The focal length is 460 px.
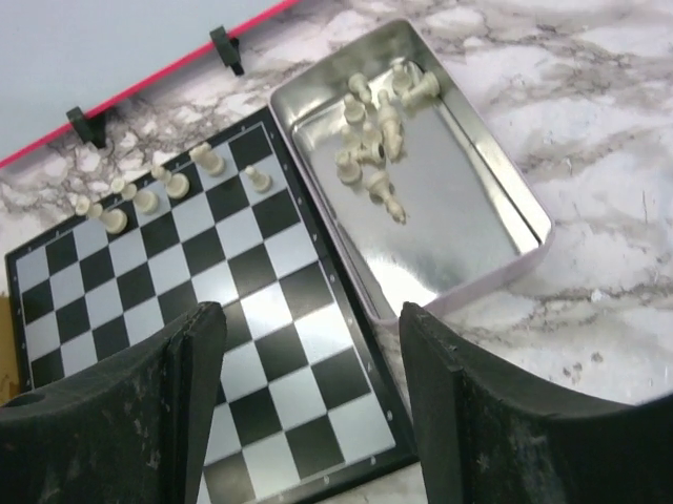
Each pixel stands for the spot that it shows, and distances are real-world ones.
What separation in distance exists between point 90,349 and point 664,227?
0.407m

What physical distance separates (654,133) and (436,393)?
29.7 cm

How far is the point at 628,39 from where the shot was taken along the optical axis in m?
0.319

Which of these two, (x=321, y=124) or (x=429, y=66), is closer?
(x=429, y=66)

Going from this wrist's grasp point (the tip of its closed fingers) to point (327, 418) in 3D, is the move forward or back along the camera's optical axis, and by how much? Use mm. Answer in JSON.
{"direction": "forward", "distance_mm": 137}

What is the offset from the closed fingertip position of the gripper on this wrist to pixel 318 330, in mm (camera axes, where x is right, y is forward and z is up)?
(-4, 155, -32)

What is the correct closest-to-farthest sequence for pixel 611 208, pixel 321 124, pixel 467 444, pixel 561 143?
pixel 467 444 < pixel 611 208 < pixel 561 143 < pixel 321 124

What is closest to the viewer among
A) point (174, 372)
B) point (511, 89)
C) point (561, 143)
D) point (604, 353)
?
point (174, 372)

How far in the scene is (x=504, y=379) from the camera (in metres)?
0.083

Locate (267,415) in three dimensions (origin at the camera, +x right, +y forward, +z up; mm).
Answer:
(-45, 297, -107)

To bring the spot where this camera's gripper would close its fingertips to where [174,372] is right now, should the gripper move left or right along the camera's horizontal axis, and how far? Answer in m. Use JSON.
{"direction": "left", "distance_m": 0.025}

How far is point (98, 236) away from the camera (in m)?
0.378

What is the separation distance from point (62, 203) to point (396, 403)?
0.359 m

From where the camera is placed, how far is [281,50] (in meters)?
0.402

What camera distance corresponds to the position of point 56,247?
38.8cm

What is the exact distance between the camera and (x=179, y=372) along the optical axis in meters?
0.096

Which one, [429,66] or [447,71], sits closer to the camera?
[447,71]

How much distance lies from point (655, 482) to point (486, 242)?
279 millimetres

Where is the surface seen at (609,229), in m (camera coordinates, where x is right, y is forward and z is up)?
(0.171, 0.288, 0.014)

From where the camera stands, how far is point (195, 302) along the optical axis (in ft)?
1.098

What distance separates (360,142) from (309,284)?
115 millimetres

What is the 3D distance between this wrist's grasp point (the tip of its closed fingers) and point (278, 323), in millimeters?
169

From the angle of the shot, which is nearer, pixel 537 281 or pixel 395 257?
pixel 537 281

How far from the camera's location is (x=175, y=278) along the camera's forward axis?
0.346m

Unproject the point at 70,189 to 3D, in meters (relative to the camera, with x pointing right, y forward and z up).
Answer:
(-0.253, 0.426, 0.059)

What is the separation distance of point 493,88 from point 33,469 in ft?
1.159

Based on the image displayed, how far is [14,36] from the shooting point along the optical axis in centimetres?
37.6
